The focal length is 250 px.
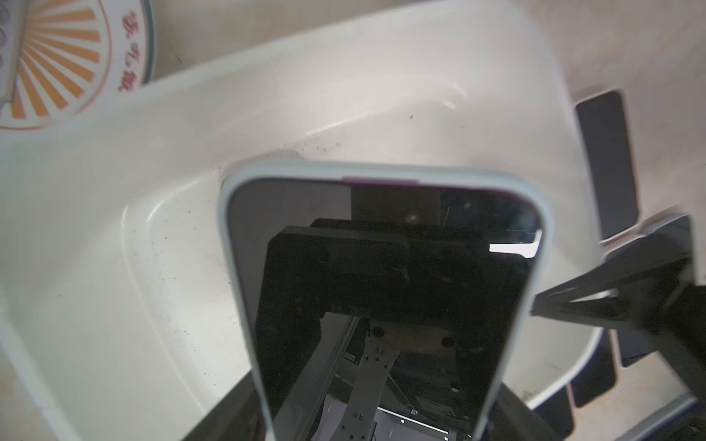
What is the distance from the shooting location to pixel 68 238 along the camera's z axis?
0.178 meters

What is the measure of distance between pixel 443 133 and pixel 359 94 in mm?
85

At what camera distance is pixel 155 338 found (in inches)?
7.76

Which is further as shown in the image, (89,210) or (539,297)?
(89,210)

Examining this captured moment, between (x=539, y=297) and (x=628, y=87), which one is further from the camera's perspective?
(x=628, y=87)

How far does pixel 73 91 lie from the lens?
0.550 ft

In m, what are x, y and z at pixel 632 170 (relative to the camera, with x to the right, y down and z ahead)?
(0.306, -0.067, 0.279)

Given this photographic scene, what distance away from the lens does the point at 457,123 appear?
0.235 meters

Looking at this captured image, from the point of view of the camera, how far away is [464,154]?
240mm

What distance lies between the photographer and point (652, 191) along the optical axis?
29.9 cm

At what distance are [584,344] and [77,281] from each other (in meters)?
0.388

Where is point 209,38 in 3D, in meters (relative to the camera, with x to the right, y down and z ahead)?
(-0.116, -0.139, 0.188)

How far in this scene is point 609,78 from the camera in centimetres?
27.0

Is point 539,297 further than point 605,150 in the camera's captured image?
No

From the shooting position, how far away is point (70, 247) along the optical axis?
7.04 inches

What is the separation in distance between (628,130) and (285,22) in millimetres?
367

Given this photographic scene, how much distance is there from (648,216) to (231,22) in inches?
18.97
